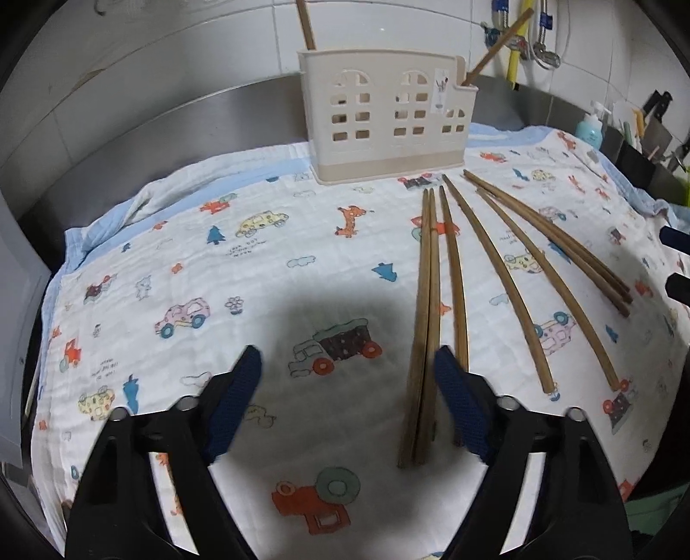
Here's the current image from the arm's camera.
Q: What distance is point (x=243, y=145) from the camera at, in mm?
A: about 291 mm
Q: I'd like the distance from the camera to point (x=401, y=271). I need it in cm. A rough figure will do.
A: about 19 cm
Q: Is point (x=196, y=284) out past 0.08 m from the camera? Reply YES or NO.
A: YES
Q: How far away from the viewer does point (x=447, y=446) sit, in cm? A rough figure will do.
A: about 11 cm
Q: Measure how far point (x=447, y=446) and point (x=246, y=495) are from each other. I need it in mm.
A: about 108 mm
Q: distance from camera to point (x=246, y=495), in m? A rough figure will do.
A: about 0.10 m
